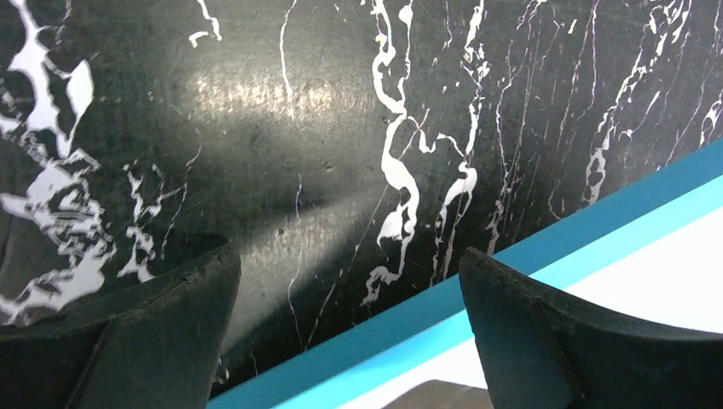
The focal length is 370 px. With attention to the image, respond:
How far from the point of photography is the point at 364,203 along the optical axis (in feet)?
0.582

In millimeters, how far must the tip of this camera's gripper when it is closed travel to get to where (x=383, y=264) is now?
50

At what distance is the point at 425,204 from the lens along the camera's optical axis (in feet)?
0.640

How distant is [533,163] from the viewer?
22.6 cm

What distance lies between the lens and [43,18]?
0.106 m

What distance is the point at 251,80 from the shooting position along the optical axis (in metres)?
0.137

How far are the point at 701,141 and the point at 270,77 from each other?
15.27 inches

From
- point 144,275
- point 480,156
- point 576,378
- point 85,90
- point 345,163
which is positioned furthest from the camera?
point 480,156

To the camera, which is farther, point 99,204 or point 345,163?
point 345,163

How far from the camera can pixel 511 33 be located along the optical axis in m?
0.188

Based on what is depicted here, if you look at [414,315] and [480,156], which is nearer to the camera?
[414,315]

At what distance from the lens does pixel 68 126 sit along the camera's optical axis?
0.116 m

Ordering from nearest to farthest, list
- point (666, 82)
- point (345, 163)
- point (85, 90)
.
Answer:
point (85, 90)
point (345, 163)
point (666, 82)

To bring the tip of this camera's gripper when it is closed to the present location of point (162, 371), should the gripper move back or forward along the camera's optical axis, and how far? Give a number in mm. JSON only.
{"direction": "back", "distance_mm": 60}

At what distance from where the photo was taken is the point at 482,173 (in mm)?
208

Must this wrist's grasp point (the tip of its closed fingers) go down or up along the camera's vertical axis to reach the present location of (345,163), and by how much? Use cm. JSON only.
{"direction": "up", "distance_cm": 3.8}

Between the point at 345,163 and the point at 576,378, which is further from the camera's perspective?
the point at 345,163

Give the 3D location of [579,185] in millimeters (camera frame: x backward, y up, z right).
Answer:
(-257, 16, 158)

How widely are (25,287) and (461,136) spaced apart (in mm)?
193

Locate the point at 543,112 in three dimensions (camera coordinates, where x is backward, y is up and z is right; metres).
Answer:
(-0.217, 0.056, 0.112)

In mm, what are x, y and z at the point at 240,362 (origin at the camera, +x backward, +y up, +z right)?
(-172, -72, -54)

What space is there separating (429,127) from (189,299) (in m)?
0.131

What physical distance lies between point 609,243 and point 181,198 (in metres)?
0.178

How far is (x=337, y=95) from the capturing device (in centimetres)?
15.4

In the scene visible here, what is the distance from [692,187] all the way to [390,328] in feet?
0.483

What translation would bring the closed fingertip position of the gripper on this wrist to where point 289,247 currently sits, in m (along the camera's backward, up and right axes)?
(-0.016, 0.000, -0.027)

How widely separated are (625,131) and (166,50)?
0.967ft
